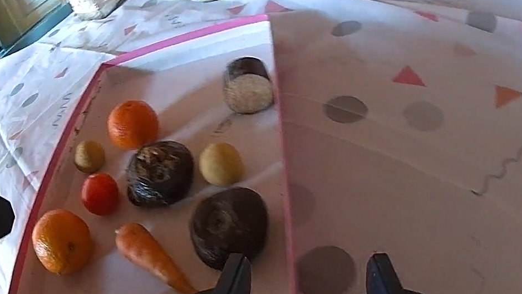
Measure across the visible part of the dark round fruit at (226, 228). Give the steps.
Actual span ≈ 4.0 cm
Edges: (191, 239), (267, 216)
Apparent span = √((267 - 191)² + (239 - 216)²) = 79 px
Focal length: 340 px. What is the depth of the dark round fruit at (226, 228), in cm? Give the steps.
Depth = focal length · actual span / apparent span = 340 · 4.0 / 79 = 17.2 cm
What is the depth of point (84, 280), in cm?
17.5
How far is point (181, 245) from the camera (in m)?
0.184
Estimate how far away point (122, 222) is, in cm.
19.9
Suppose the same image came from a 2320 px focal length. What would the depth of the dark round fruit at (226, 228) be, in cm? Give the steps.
Depth = focal length · actual span / apparent span = 2320 · 4.0 / 79 = 117.5 cm
